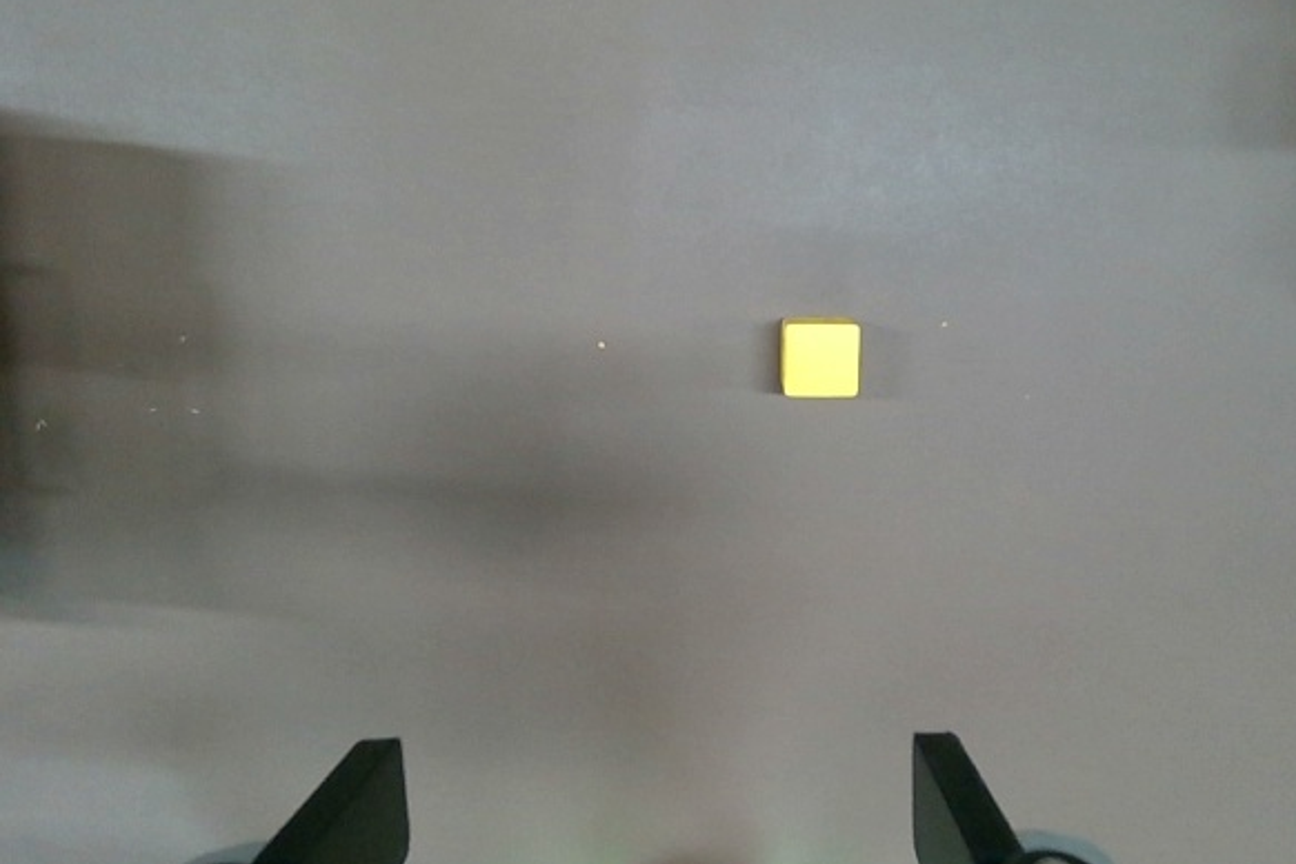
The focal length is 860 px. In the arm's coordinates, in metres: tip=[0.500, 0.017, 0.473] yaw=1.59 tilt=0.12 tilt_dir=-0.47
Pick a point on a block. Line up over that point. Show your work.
Block: at (819, 360)
Spot straight below the gripper: (730, 379)
Error right in the picture: about 0.060 m
Error up in the picture: about 0.019 m
Picture right, in the arm's axes = (cos(yaw), sin(yaw)) = (cos(1.59), sin(1.59)) = (-0.019, 1.000)
Picture up, in the arm's axes = (-sin(yaw), cos(yaw)) = (-1.000, -0.019)
Move = error right * picture right + error up * picture up = 0.060 * (-0.019, 1.000) + 0.019 * (-1.000, -0.019) = (-0.020, 0.060) m
Target = tip + move = (0.500, 0.017) + (-0.020, 0.060) = (0.480, 0.077) m
Distance to move = sqrt((-0.020)^2 + 0.060^2) = 0.063 m
Already lined up (within 0.02 m)? 0.063 >= 0.02, so no
